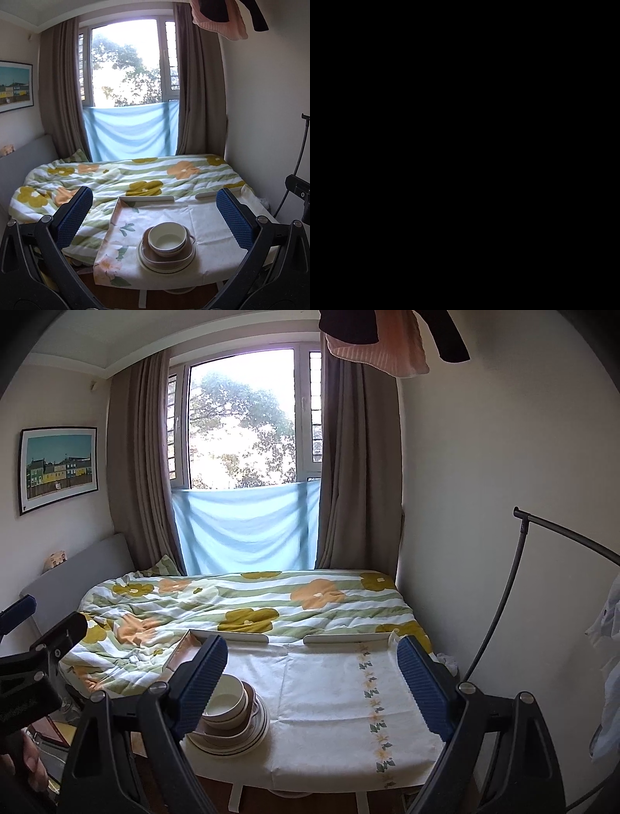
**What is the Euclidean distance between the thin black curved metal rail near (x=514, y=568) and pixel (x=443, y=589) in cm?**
Taking depth into account, the thin black curved metal rail near (x=514, y=568) and pixel (x=443, y=589) are 63.8 cm apart.

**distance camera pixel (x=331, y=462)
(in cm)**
Along the camera's viewing axis, pixel (x=331, y=462) is 143.4 cm out.

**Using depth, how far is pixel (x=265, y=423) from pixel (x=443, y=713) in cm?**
In the real scene, pixel (x=265, y=423) and pixel (x=443, y=713) are separated by 191.1 cm, point to point.

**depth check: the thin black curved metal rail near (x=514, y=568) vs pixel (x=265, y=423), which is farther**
Seen from the camera, of the thin black curved metal rail near (x=514, y=568) and pixel (x=265, y=423) the further one is pixel (x=265, y=423).

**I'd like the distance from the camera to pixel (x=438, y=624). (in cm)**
In this image, the depth of pixel (x=438, y=624) is roughly 104.5 cm.

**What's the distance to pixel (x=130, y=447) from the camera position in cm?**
Pixel (x=130, y=447) sits 129.5 cm from the camera.

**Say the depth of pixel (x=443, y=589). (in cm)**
The depth of pixel (x=443, y=589) is 100.7 cm.

